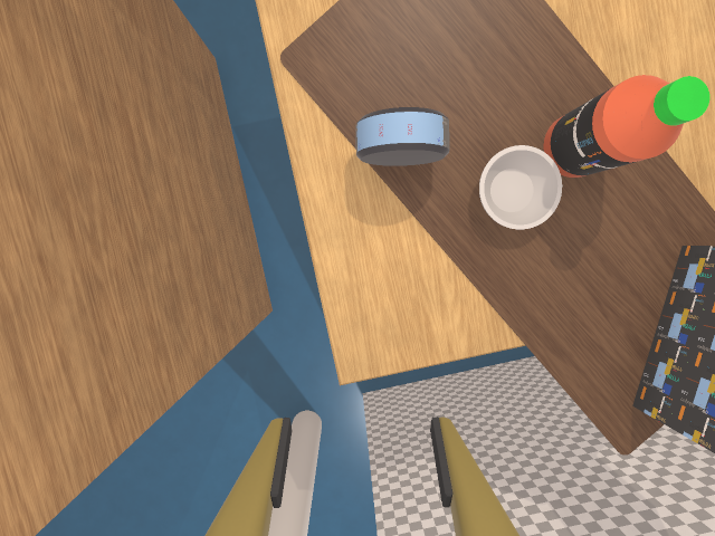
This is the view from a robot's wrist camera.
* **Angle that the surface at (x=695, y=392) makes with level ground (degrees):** 90
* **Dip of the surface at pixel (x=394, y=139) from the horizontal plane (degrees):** 16
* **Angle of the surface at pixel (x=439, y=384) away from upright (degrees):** 0
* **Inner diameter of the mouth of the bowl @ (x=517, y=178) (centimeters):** 7.2
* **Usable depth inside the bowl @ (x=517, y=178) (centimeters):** 2.3
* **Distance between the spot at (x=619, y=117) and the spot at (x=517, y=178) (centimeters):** 11.8
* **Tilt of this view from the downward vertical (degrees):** 4
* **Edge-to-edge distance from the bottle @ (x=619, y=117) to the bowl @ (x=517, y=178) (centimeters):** 0.7
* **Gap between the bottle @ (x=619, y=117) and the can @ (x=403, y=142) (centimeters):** 10.8
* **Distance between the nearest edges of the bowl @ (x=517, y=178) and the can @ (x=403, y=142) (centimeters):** 4.2
